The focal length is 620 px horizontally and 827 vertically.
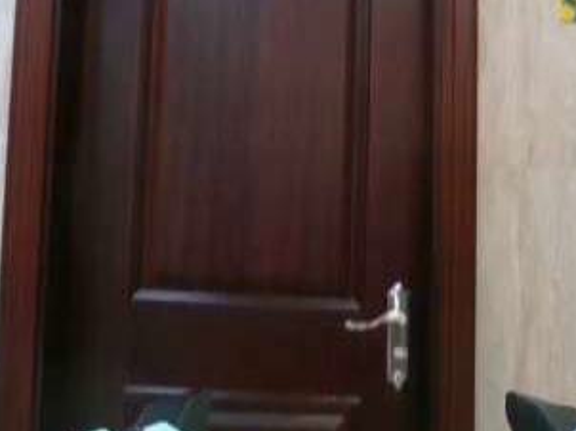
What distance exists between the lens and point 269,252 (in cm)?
115.1

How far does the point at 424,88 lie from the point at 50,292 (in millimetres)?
718

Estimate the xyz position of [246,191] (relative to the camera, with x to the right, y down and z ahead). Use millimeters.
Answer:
(-73, -34, 1158)

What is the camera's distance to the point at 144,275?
3.777ft

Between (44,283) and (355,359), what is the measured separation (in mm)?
543

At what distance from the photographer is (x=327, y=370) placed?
1.129 meters

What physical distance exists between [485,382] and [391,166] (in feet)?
1.093

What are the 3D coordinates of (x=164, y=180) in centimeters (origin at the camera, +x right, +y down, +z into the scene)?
(-22.4, -4.9, 116.1)

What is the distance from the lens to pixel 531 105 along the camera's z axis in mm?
1069

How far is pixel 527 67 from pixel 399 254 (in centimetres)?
33.9

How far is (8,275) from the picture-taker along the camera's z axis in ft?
3.415

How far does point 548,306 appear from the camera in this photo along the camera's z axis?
3.466 feet

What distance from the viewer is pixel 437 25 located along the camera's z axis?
3.612 feet

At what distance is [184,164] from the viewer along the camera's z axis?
116.2 centimetres

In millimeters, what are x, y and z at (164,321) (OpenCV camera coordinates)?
(-220, 143, 1144)

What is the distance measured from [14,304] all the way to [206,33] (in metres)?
0.486

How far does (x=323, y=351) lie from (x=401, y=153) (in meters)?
0.311

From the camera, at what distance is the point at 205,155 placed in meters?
1.163
